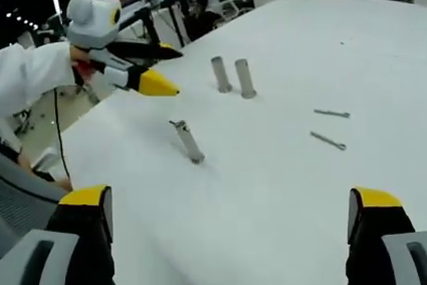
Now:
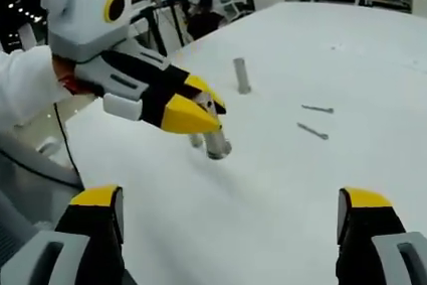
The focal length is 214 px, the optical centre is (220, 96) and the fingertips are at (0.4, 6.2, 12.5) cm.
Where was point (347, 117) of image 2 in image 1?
[361, 118]
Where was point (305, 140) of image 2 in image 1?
[320, 148]
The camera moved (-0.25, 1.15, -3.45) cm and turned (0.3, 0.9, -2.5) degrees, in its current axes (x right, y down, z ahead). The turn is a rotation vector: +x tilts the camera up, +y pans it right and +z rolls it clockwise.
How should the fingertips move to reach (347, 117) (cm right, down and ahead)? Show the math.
Match in image 1: (361, 118)
Lens distortion: too large to triangulate
Depth by eye ≈ 27.7 cm
Right of the camera ≈ 18.9 cm
Down from the camera ≈ 3.1 cm
From the fingertips = (right, down, depth) - fingertips = (18.9, 3.1, 27.7) - (0.4, 6.2, 12.5) = (18.5, -3.1, 15.2) cm
Would the fingertips close on that exact spot? no
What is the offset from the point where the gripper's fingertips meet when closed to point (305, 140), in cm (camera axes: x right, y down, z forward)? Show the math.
Match in image 1: (320, 148)
Lens distortion: too large to triangulate
Depth by eye ≈ 26.6 cm
Right of the camera ≈ 11.4 cm
Down from the camera ≈ 5.8 cm
From the fingertips = (right, down, depth) - fingertips = (11.4, 5.8, 26.6) - (0.4, 6.2, 12.5) = (11.0, -0.4, 14.1) cm
Would the fingertips close on that exact spot? no
